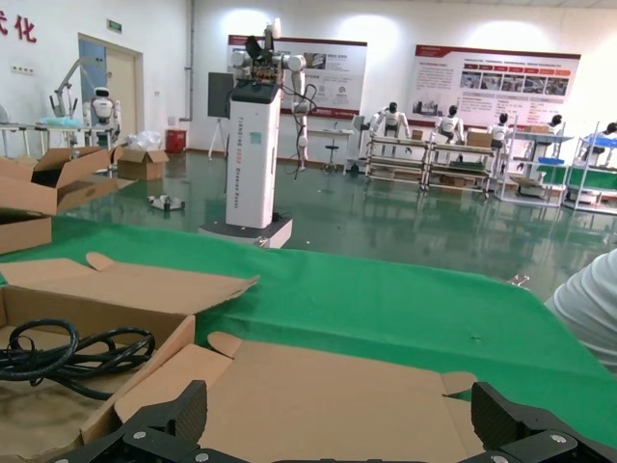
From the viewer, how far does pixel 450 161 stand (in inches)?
247.63

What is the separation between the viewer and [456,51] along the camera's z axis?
6162mm

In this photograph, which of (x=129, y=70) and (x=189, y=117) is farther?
(x=189, y=117)

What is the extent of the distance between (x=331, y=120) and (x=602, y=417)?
6852mm

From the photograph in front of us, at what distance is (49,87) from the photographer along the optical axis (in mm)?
5007

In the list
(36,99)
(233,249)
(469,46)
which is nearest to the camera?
(233,249)

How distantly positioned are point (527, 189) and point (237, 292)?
21.459ft

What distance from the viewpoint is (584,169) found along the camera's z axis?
17.094ft

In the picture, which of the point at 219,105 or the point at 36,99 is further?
the point at 219,105

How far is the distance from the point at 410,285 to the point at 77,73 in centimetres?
628.3

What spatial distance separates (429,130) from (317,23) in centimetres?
268.2

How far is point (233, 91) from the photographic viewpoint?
2.484 meters

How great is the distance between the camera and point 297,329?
20.21 inches

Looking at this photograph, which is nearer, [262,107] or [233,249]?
[233,249]

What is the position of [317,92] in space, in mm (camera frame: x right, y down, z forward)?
(127, -2548, 6784)

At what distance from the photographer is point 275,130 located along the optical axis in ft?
8.557

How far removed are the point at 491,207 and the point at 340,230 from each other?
2816mm

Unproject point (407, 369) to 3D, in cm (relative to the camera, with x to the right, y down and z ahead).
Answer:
(11.6, 16.3, 45.1)

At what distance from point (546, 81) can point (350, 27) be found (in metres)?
3.297

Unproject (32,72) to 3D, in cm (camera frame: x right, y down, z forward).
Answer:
(-356.3, -206.1, 478.0)

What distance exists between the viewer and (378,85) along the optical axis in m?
6.554

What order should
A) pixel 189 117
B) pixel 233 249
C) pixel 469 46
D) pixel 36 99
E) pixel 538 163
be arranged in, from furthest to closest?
1. pixel 189 117
2. pixel 469 46
3. pixel 538 163
4. pixel 36 99
5. pixel 233 249

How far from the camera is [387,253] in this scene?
134.68 inches
